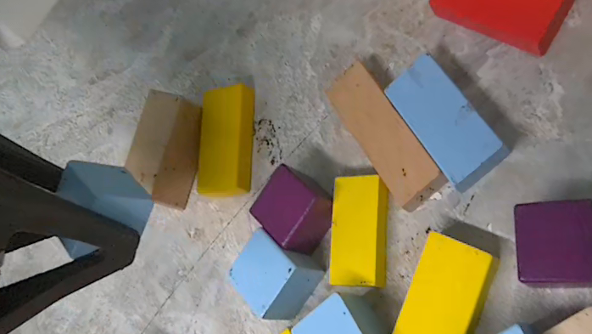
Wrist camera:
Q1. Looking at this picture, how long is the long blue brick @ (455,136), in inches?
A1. 2.4

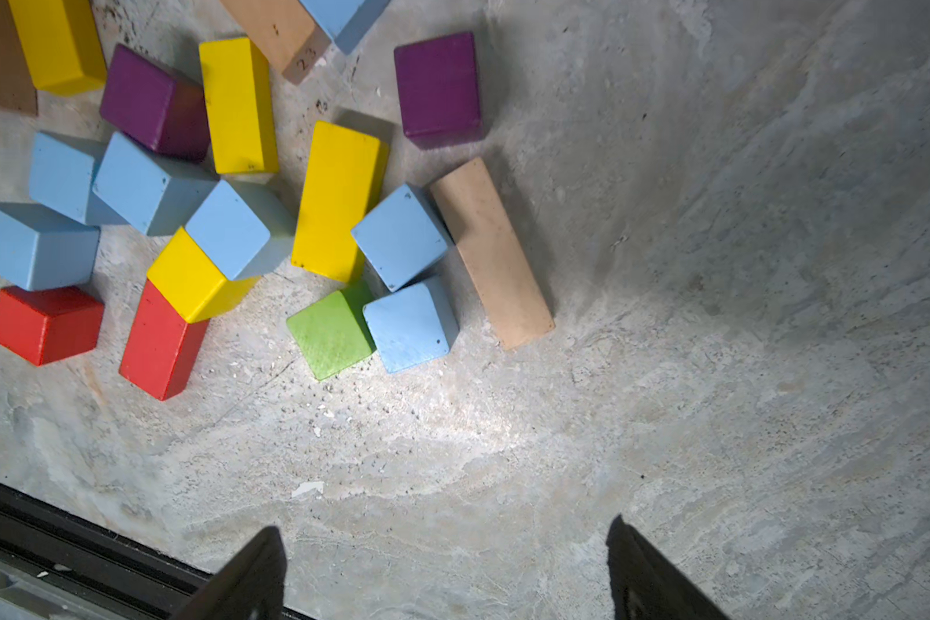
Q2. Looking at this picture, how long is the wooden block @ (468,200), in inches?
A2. 2.9

